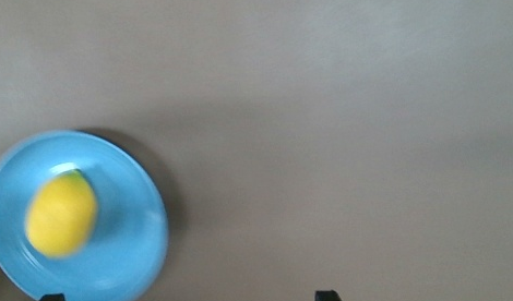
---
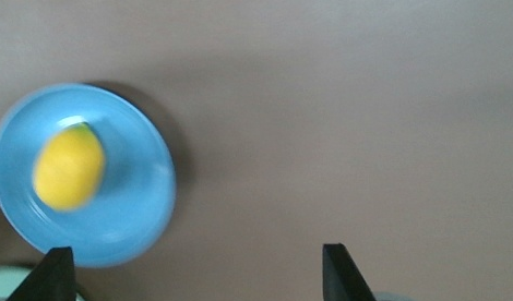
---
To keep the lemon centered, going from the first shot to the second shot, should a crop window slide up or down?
up

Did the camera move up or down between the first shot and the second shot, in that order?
down

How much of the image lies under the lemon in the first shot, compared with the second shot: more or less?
less

